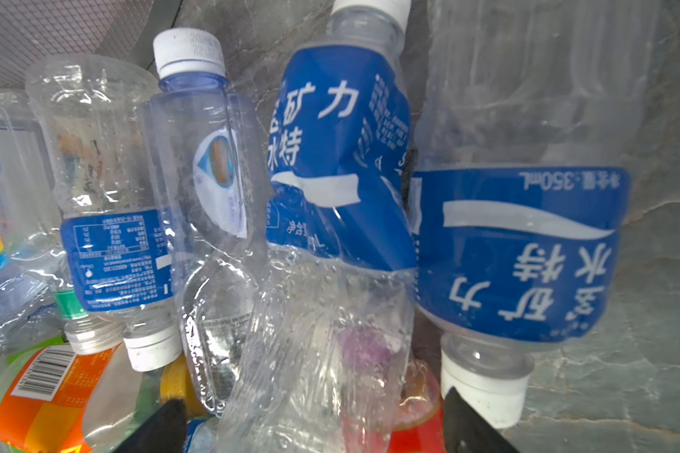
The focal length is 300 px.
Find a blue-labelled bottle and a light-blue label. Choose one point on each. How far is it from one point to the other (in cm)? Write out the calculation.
Blue-labelled bottle: at (520, 190), depth ≈ 8.3 cm
Light-blue label: at (514, 232), depth ≈ 8.5 cm
Difference in the image plane ≈ 1.1 cm
Depth difference = 8.5 − 8.3 = 0.2 cm
Total distance = √(difference in the image plane² + depth difference²) = √(1.1² + 0.2²) = 1.1 cm
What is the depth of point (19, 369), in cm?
21.7
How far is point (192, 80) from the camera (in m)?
0.143
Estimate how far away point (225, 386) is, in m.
0.155
